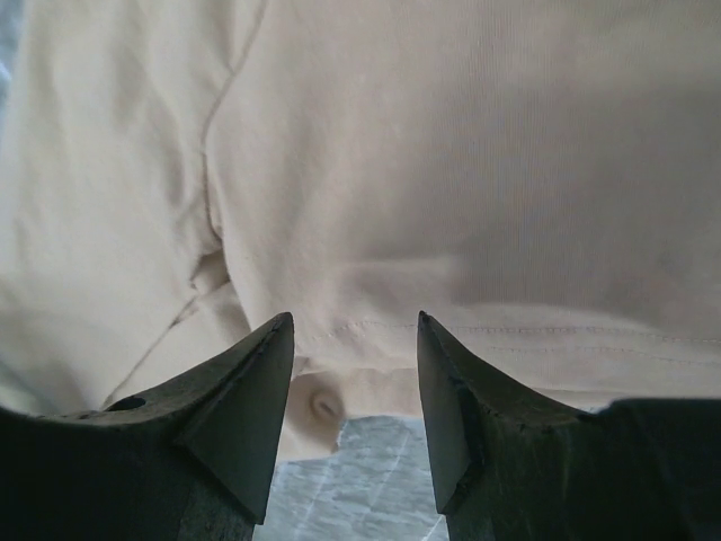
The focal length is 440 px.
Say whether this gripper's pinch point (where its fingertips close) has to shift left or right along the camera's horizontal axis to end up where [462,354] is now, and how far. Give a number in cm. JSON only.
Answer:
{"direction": "right", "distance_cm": 2.7}

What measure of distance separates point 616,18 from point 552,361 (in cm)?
11.9

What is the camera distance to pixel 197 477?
69mm

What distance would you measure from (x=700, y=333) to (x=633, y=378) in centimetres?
3.0

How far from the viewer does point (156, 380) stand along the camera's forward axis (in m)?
0.290

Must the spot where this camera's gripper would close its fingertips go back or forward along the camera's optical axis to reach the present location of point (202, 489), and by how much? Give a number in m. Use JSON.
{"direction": "back", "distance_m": 0.078}

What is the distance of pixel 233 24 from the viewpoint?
14.6 cm

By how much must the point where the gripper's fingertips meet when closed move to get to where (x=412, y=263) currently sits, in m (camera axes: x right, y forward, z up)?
(0.022, 0.023, 0.020)

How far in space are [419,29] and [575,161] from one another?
0.060m

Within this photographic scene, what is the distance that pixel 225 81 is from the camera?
0.158 meters

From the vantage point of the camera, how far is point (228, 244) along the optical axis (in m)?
0.192

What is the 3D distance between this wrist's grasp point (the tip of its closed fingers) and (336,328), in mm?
49

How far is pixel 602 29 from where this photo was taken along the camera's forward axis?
11.3 centimetres

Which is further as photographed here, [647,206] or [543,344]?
[543,344]

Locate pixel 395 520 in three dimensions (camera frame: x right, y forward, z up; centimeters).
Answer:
(1.7, 28.5, -16.3)

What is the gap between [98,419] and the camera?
61mm

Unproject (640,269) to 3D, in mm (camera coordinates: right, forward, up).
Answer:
(88, 143, 0)

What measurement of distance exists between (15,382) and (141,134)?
1.111 ft

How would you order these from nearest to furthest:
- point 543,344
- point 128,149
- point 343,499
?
point 543,344 → point 128,149 → point 343,499

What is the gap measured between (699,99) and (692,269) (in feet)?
0.172

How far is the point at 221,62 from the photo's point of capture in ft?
0.509

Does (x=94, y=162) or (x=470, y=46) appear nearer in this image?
(x=470, y=46)

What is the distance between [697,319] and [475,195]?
84 mm

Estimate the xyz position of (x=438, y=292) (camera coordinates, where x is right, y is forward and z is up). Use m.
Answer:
(0.027, 0.175, -0.009)

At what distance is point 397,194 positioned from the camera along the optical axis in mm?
159

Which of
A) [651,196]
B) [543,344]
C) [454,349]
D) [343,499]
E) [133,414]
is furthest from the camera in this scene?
[343,499]

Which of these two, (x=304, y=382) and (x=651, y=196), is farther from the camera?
(x=304, y=382)
